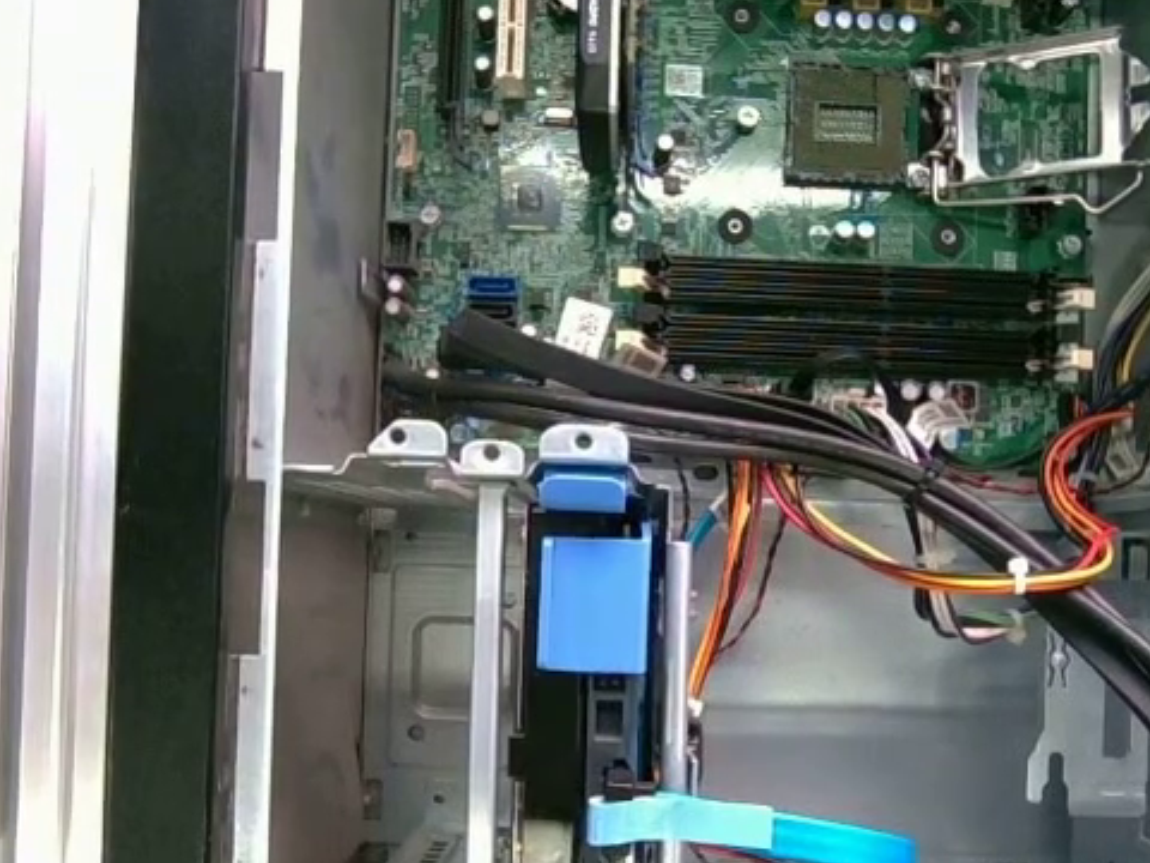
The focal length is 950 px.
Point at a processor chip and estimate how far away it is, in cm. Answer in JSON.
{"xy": [846, 137], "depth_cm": 33.0}
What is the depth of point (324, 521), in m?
0.282
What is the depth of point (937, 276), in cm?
32.7
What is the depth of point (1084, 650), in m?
0.248
